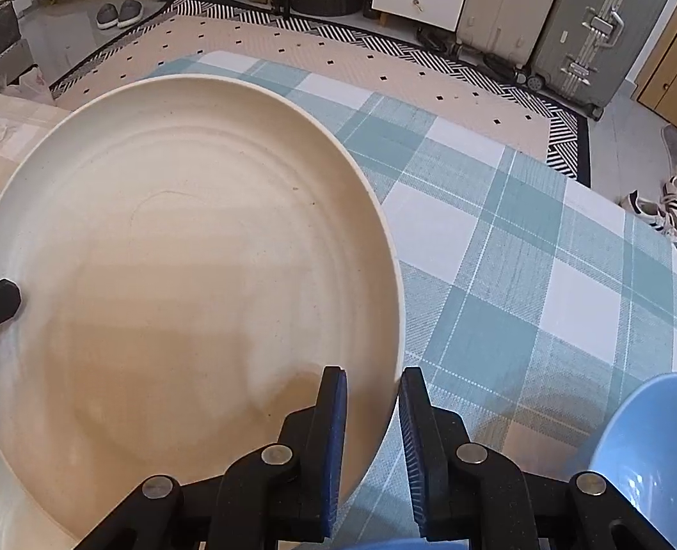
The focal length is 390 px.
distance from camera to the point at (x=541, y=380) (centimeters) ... 26.8
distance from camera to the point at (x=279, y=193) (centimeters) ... 16.5
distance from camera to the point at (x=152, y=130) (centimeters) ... 15.9
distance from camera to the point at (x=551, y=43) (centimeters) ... 122.3
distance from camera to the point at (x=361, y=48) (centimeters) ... 145.6
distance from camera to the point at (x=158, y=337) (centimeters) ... 15.9
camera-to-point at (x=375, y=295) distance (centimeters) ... 14.8
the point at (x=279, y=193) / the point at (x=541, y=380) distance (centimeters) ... 24.0
